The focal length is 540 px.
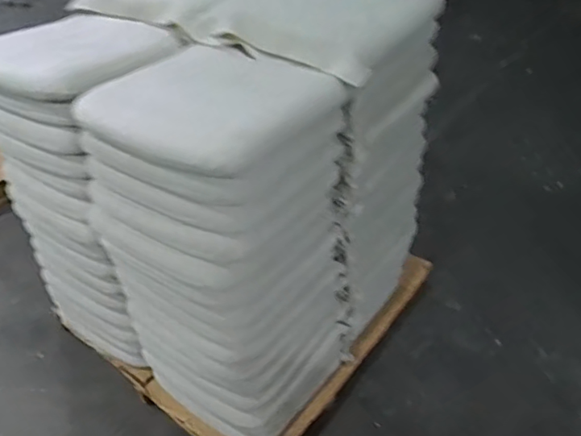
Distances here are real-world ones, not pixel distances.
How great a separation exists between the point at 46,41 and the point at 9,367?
1.111 m

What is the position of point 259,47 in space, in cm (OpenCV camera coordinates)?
(-7.0, -37.9, 124.3)

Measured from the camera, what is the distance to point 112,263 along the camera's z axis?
1.318m

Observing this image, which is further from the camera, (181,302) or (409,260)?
(409,260)

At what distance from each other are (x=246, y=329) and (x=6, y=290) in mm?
1280

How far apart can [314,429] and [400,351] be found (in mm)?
461

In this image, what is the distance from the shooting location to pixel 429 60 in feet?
4.576

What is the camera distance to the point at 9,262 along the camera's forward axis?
7.088 ft

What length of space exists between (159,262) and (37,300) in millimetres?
1071

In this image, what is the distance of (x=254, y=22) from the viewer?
1.263 m

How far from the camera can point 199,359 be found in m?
1.313

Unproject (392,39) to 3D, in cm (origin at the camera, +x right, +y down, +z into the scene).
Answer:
(24.1, -42.3, 134.2)

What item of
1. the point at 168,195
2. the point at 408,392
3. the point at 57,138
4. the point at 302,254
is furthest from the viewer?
the point at 408,392

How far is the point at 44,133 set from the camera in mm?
1201

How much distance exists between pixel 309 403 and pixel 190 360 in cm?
38.5

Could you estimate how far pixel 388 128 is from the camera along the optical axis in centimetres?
150.0

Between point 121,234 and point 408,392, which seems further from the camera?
point 408,392

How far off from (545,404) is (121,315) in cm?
136.6

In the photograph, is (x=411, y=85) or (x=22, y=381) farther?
(x=22, y=381)

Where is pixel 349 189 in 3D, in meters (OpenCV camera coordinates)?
(0.134, -0.064, 1.268)

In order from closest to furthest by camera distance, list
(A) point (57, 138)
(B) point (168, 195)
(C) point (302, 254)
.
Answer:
(B) point (168, 195), (A) point (57, 138), (C) point (302, 254)

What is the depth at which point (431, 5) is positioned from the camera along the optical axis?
1283mm

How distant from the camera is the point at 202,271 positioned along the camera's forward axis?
1058 millimetres
